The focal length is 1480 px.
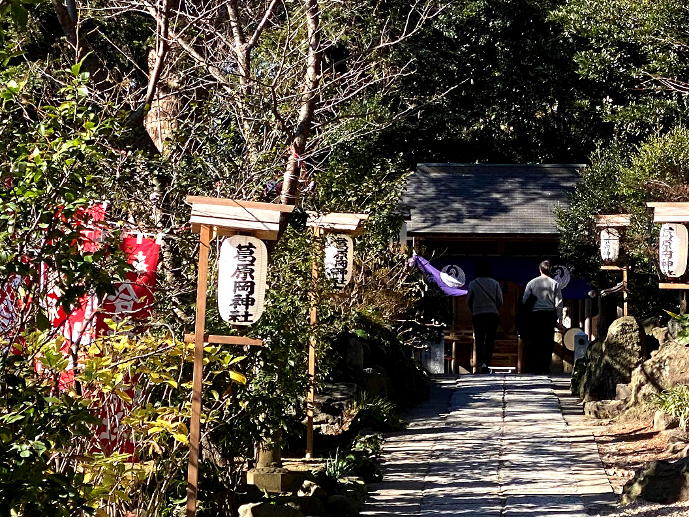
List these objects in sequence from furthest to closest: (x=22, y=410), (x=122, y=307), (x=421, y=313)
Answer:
(x=421, y=313) > (x=122, y=307) > (x=22, y=410)

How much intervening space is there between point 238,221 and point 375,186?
11083 mm

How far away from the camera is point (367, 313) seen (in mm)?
17253

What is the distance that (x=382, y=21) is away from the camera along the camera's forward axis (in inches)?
821

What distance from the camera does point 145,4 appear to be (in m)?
10.7

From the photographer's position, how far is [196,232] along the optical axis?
383 inches

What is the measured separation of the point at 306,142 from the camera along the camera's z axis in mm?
12332

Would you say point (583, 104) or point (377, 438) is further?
point (583, 104)

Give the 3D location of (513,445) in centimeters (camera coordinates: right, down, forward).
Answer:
(178, 197, 1541)

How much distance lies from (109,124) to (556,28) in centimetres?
1988

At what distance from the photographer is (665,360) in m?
17.3

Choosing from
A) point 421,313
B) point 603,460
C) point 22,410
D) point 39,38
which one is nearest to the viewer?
point 22,410

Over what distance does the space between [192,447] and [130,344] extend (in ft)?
3.83

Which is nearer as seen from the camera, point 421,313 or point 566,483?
point 566,483

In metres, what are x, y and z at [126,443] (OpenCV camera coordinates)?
(-1.09, 0.93, 7.53)

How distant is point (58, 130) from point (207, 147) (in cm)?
600

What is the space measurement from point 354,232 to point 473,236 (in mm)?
8666

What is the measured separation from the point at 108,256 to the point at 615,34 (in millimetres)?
20086

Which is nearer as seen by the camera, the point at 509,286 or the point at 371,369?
the point at 371,369

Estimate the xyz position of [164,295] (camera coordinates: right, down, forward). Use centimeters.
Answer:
(-117, 25, 985)

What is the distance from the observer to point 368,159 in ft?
73.1

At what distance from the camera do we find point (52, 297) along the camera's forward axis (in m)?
5.33

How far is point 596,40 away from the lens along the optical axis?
24906mm
